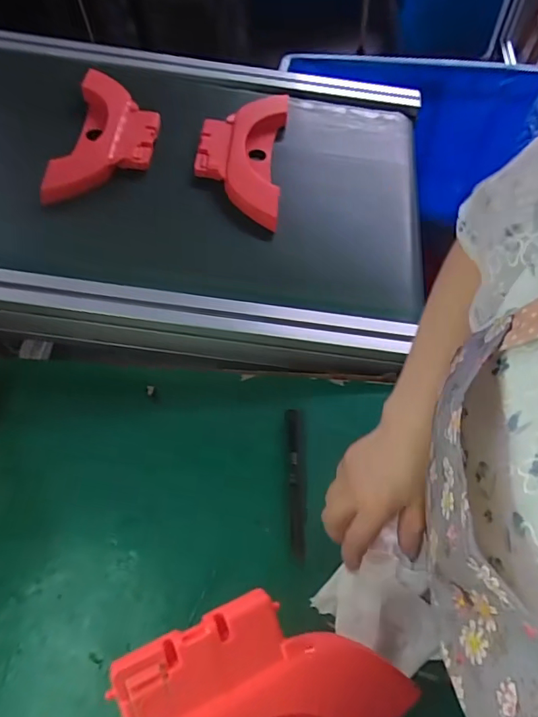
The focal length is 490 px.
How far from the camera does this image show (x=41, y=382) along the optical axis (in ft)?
1.817

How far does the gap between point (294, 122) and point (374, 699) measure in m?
0.683

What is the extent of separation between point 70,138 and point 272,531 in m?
0.666

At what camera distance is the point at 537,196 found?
27.6 cm

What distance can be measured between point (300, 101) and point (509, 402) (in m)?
0.641

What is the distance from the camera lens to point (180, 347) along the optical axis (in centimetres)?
57.2

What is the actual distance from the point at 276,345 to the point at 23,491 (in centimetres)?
29.6

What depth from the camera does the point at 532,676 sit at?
197mm

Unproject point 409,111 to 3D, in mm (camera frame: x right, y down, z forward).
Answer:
(215, -378, 749)

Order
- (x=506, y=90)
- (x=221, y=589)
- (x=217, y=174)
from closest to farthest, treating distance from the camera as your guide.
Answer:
1. (x=221, y=589)
2. (x=217, y=174)
3. (x=506, y=90)

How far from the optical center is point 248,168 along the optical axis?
0.634 metres

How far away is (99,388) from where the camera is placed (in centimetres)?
54.5

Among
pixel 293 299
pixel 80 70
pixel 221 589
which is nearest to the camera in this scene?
pixel 221 589

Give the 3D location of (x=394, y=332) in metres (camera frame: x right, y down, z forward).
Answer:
(0.140, -0.029, 0.547)

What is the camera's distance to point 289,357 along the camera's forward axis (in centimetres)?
55.9

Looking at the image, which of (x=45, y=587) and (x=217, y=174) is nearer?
(x=45, y=587)

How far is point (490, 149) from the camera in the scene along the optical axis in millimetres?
1016

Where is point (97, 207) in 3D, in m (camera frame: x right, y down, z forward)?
(-0.210, -0.186, 0.601)

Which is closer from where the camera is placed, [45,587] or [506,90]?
[45,587]

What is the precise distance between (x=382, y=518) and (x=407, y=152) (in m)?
0.539

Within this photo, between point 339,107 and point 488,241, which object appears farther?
point 339,107

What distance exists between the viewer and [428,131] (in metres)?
0.988

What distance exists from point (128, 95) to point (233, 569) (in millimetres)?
629
